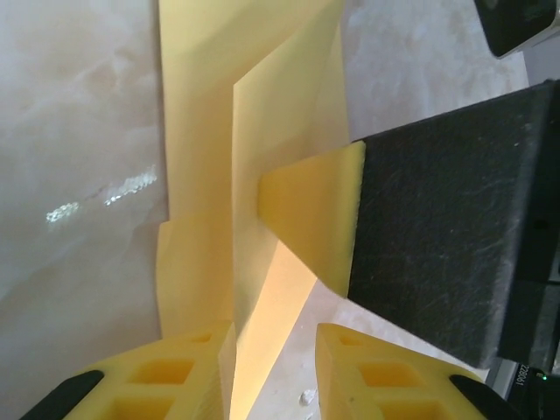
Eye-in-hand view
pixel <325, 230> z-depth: 8.1 centimetres.
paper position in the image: <201, 131>
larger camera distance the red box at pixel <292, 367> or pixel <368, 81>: No red box in view.
